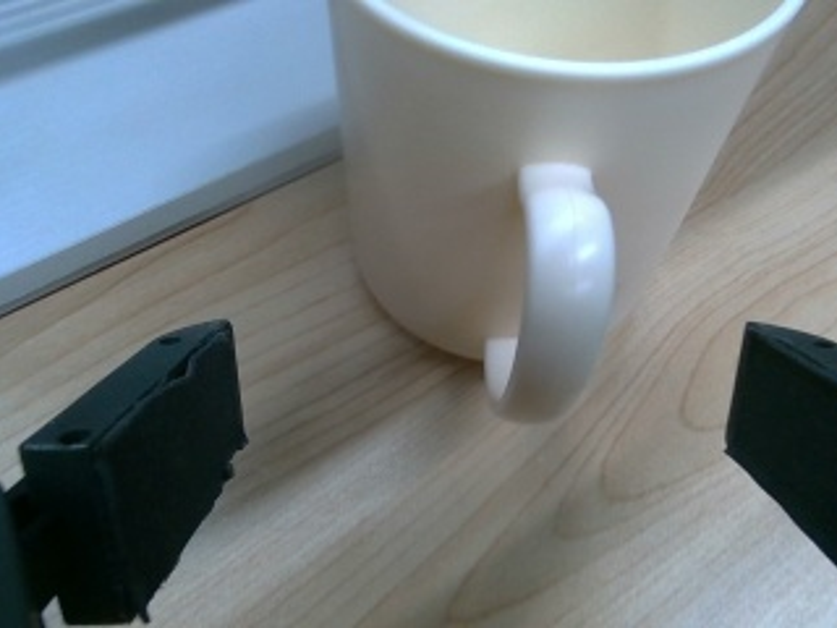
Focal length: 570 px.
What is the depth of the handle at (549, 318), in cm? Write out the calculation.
True size ≈ 4.2 cm
Opposite edges: (529, 419), (581, 168)
Apparent size = sqrt((581 - 529)^2 + (419 - 168)^2) = 256 px
Distance = focal length * true size / apparent size = 570 * 4.2 / 256 = 9.4 cm
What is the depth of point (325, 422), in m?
0.145
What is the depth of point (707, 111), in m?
0.086
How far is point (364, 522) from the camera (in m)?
0.133
